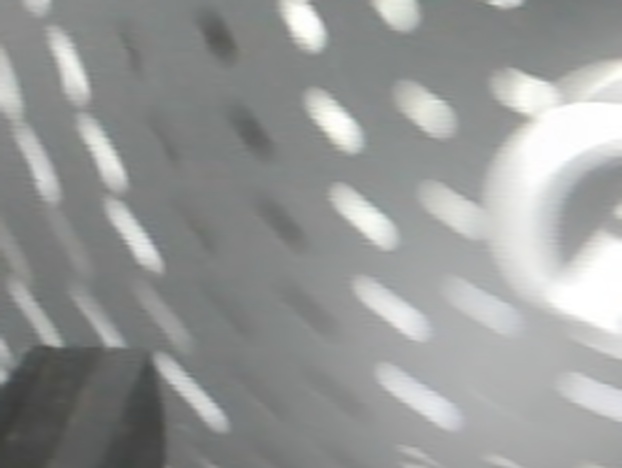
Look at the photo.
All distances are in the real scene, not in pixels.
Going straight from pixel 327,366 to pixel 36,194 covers 6 cm.
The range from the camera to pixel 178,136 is 18 cm.
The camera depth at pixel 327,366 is 19 cm.
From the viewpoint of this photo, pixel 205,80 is 17 cm away.
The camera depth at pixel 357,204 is 17 cm.
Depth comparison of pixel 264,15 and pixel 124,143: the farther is pixel 124,143.
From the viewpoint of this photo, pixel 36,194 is 20 cm away.
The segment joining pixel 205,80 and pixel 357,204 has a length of 3 cm.
